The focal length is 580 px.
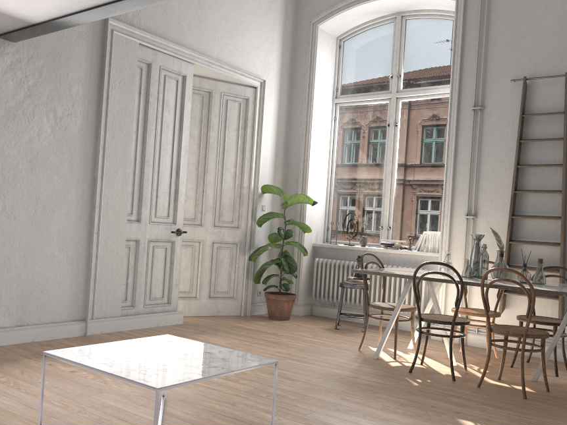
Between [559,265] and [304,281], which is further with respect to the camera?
[304,281]

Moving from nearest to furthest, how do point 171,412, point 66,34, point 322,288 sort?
point 171,412 < point 66,34 < point 322,288

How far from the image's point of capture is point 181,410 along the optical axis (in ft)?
11.0

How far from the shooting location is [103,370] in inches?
103

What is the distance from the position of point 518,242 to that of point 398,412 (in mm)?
2968

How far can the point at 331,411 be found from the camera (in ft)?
11.6

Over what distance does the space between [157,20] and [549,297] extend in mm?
4714

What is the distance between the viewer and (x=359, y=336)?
248 inches

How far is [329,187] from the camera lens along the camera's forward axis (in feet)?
25.9

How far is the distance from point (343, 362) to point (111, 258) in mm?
2370

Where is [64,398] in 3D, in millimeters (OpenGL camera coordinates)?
(-1297, -1104, -3403)

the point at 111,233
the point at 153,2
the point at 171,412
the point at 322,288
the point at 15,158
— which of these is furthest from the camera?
the point at 322,288

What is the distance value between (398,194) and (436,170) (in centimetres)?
56

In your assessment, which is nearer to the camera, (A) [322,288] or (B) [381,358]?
(B) [381,358]

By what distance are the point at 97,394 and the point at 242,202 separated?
3.86 metres

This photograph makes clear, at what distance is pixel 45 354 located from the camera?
2.87 m

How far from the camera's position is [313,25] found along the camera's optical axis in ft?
25.1

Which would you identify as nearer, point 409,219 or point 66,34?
point 66,34

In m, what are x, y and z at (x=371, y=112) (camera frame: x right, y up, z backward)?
(1.14, 1.30, -7.66)

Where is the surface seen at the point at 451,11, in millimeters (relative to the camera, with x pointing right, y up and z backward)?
(1995, 2383, -7070)

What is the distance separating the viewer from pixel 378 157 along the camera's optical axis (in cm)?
755

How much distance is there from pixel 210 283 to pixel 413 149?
2970 millimetres

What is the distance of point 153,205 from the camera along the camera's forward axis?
19.6 ft
